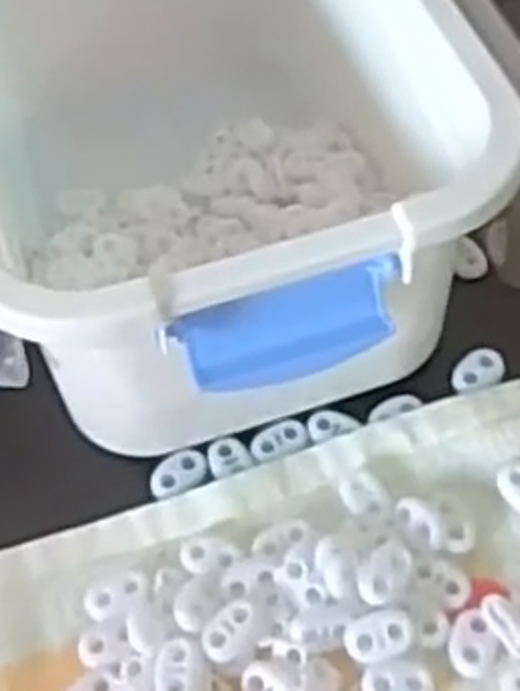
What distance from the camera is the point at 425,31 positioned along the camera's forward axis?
424mm

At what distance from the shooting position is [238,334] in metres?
0.384

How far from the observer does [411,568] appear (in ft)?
1.351

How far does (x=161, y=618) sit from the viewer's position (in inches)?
16.05

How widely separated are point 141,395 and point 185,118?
182 millimetres

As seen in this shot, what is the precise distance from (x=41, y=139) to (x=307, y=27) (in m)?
0.134

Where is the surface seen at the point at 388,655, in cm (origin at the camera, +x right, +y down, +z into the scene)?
(4.1, 9.8, 40.1)

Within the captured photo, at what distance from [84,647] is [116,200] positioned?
201 mm

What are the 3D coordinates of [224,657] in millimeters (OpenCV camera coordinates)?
(-12, 99, 401)

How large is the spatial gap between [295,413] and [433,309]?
0.215ft

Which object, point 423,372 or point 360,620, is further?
point 423,372

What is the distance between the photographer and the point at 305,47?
0.543m

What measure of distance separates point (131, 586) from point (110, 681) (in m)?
0.034

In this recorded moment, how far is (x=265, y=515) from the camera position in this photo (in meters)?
0.439

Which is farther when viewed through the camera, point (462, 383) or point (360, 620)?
point (462, 383)

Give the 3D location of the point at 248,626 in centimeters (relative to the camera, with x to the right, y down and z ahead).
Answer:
(-0.4, 9.1, 40.5)

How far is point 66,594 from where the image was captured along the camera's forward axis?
1.405 ft

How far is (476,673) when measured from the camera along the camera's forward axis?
402 mm

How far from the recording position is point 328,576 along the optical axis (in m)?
0.412

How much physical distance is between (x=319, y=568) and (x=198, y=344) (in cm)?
9.0
